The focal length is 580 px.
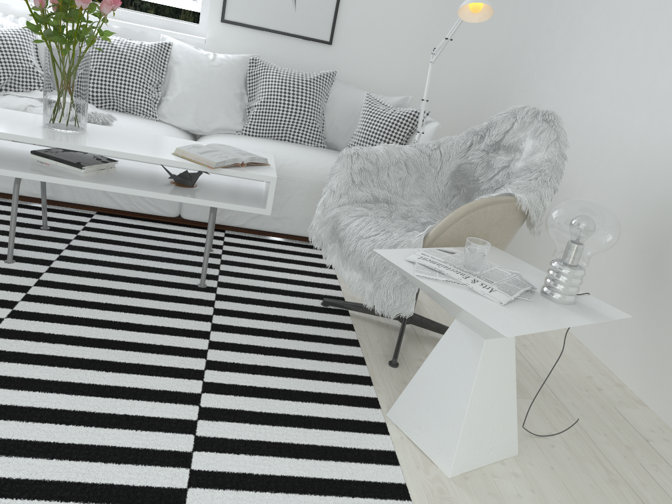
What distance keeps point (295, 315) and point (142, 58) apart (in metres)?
1.87

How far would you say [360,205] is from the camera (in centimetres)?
228

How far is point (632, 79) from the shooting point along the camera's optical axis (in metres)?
2.57

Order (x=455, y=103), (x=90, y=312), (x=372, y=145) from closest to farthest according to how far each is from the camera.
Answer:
(x=90, y=312)
(x=372, y=145)
(x=455, y=103)

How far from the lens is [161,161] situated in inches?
87.2

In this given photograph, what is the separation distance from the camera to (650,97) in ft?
8.00

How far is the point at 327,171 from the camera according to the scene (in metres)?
3.08

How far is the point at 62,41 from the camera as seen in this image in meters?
2.13

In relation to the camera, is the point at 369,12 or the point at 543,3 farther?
the point at 369,12

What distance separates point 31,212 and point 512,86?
289 centimetres

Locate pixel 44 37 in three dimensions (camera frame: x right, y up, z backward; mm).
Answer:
(-1087, 799, -2170)

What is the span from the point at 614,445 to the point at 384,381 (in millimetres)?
775

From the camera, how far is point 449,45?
3924 mm

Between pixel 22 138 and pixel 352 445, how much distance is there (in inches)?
63.1

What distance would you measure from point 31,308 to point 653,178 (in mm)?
2405

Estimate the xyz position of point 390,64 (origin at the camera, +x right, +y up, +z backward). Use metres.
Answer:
(0.37, 1.26, -3.92)

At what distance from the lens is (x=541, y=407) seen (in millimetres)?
2046

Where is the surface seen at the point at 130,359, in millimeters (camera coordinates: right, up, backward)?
(-644, -337, -1827)

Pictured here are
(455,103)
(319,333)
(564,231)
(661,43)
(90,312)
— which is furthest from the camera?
(455,103)

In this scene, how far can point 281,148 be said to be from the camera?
317 centimetres

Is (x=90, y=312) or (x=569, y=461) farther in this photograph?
(x=90, y=312)

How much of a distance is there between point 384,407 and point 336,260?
615 mm

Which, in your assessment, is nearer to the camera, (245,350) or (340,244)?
(245,350)
